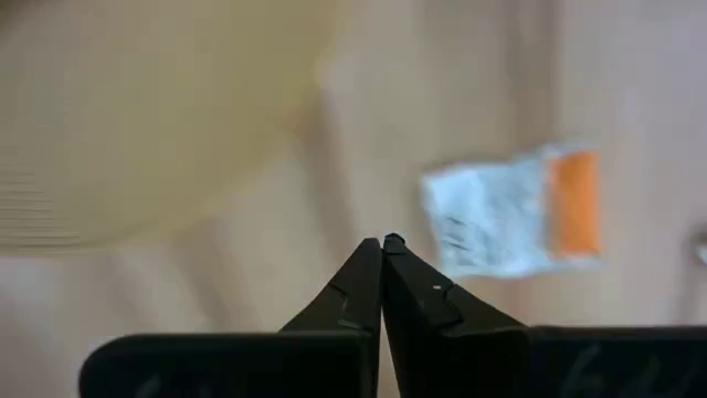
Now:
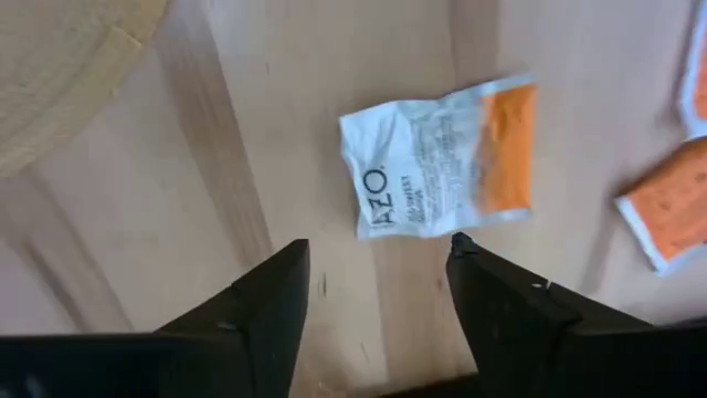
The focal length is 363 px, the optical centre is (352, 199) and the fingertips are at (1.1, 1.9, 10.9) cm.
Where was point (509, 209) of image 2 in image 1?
[578, 252]
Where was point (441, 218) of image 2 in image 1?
[512, 261]
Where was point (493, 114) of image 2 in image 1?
[556, 173]
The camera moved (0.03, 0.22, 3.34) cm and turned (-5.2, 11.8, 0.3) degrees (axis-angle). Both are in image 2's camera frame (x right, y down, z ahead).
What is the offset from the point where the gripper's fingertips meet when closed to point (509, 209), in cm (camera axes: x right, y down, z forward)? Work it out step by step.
In image 1: (578, 252)
Lens distortion: small
Without the rotation = (578, 252) rotated by (5.2, -11.8, -0.3) degrees = (484, 214)
Parallax in x = 484 - 509 = -25 px
Pixels from centre = 484 - 352 = 132 px
Depth = (focal length × move right - pixels from centre × move ahead) / parallax = (363 × 0.03 - 132 × 3.34) / (-25) = (10.89 - 440.88) / (-25) = -429.99 / (-25) = 17.2 cm
Right of the camera = (x - centre x) × depth / focal length = (509 - 352) × 17.2 / 363 = 7.4 cm
Down from the camera = (y - centre y) × depth / focal length = (209 - 199) × 17.2 / 363 = 0.5 cm
Offset = (right, down, depth) - fingertips = (7.4, 0.5, 17.2) - (1.1, 1.9, 10.9) = (6.3, -1.4, 6.3) cm
Is that point where the fingertips would close? no
